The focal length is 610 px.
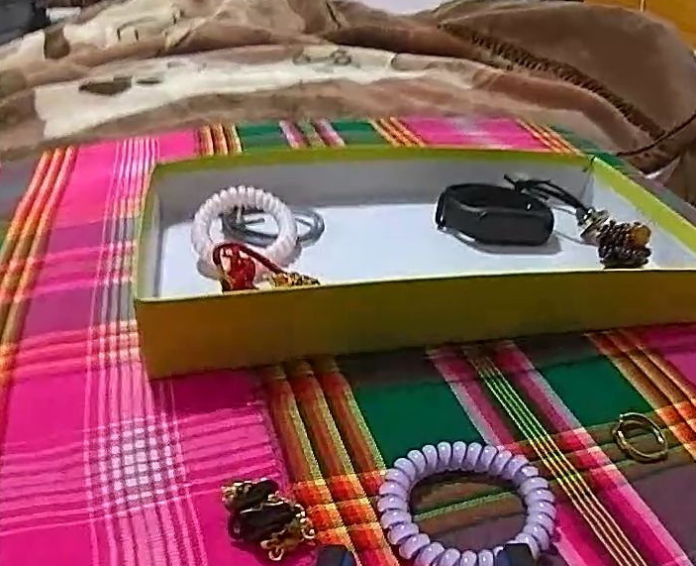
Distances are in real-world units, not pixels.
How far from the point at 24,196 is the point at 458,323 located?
312 mm

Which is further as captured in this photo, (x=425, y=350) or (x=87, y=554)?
(x=425, y=350)

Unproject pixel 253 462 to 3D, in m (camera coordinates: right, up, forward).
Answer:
(-0.031, -0.057, 0.189)

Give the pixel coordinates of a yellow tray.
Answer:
(439, 311)

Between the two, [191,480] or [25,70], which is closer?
[191,480]

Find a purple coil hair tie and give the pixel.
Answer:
(465, 509)

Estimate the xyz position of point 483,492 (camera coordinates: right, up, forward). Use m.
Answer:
(0.042, -0.065, 0.180)

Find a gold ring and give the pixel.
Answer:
(639, 437)

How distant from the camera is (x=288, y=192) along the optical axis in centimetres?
35.2

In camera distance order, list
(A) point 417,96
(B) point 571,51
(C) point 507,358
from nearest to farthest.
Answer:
(C) point 507,358 < (A) point 417,96 < (B) point 571,51

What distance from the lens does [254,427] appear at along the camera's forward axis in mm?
202

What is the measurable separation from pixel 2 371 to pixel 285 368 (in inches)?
4.75

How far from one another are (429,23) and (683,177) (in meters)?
0.62

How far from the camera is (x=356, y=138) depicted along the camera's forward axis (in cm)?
47.6

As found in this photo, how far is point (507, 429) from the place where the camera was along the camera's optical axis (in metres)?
0.20

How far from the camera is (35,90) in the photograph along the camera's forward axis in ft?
2.61

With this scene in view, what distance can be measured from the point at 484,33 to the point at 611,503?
106.1cm

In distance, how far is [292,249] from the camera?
0.30 metres

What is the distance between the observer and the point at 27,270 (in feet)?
0.96

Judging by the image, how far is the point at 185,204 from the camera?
0.34 meters
